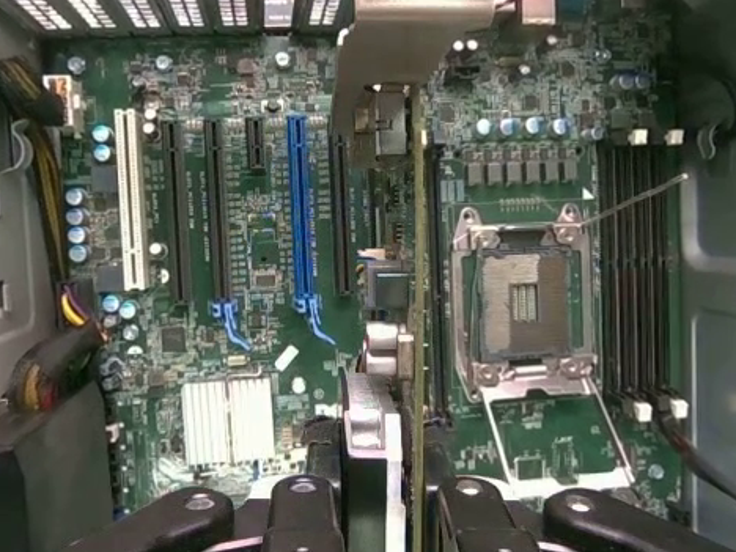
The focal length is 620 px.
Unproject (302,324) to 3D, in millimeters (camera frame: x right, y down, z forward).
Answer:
(-33, 25, 316)

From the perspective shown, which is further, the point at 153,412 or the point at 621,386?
the point at 621,386

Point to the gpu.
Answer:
[400, 27]

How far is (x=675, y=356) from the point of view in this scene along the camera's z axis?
1.151 feet

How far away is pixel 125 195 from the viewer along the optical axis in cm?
28.8

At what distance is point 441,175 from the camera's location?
323 mm

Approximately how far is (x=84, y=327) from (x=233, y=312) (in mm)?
76

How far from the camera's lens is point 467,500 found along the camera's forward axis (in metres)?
0.108

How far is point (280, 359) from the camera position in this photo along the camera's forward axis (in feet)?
1.033

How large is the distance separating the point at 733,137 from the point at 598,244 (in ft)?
0.267

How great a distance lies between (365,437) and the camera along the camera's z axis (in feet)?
0.422

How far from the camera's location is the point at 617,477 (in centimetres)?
29.9

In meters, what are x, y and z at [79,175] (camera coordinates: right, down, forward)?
(-0.141, -0.049, 0.294)

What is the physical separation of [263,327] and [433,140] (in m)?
0.126

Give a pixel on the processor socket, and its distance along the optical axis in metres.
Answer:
(526, 296), 0.334 metres

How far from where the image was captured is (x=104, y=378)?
300mm

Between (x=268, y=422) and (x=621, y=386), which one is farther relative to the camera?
(x=621, y=386)

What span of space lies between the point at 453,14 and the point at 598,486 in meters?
0.259
